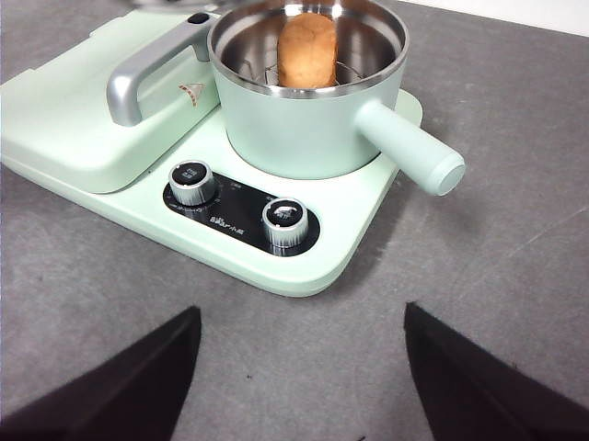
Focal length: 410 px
In gripper coordinates, the offset from the fingertips to the pot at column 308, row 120 is 0.00 m right, 0.03 m up and 0.20 m forward.
In the plane normal to the approach direction, the tool must move to align with the orange-brown oval potato by 0.00 m right and 0.08 m up.
The approach-axis offset between the TCP and the orange-brown oval potato is 0.24 m.
